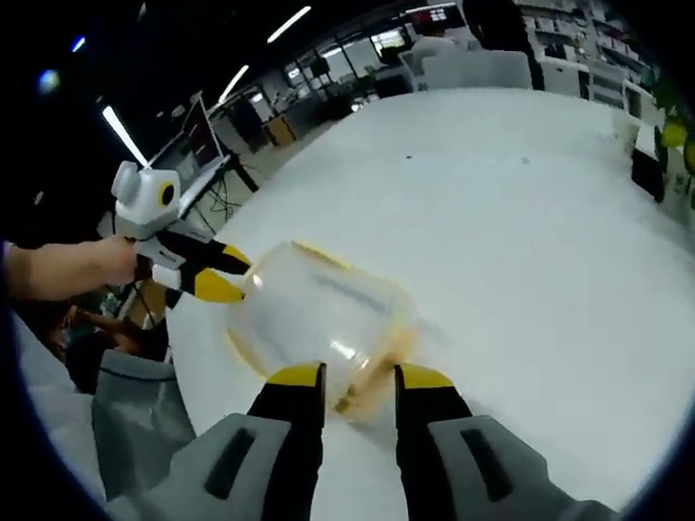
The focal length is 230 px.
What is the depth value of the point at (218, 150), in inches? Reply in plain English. Looking through the camera, the point at (218, 150) is about 21.5 in away.
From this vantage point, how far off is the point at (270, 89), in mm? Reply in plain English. Along the camera's viewing axis, the point at (270, 89) is 3928 mm out.
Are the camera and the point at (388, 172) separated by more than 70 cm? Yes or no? No.
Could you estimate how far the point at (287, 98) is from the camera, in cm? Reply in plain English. The depth of the point at (287, 98) is 411.5 cm.
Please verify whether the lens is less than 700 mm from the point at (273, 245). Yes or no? Yes.
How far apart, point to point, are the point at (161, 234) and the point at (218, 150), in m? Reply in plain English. The point at (161, 234) and the point at (218, 150) are 0.519 m apart.
